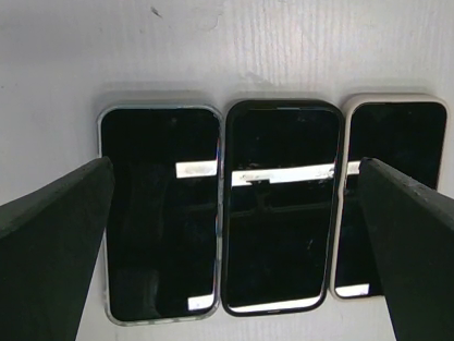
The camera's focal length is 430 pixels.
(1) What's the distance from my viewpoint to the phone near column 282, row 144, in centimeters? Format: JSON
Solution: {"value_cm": 26.7}
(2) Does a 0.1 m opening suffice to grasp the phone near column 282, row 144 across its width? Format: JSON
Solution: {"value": true}
